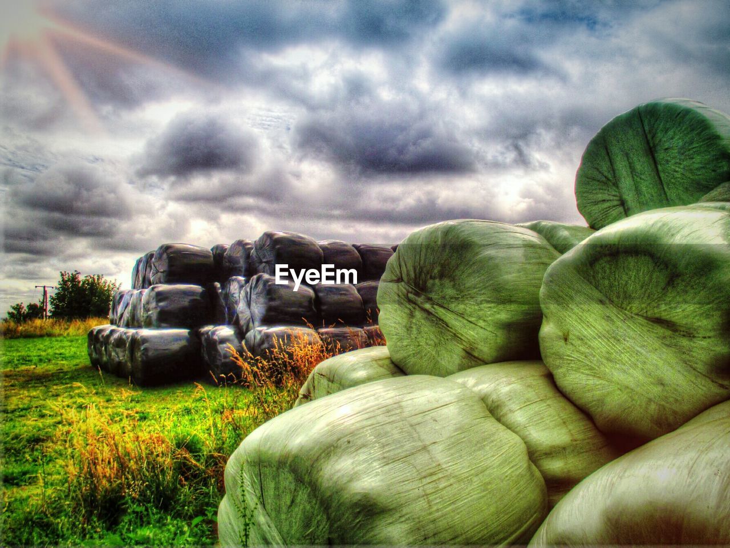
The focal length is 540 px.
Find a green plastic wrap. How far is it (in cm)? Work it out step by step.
Pixel: (463, 297)
Opposite edges: (386, 338), (552, 248)
Size in the image = √((552 - 386)² + (338 - 248)²) = 189 px
Real size ≈ 146.7 cm
Distance from the camera = focal length · real size / size in the image = 540 · 146.7 / 189 = 419.1 cm
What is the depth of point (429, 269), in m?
4.284
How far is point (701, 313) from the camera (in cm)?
332.1
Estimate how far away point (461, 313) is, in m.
4.178
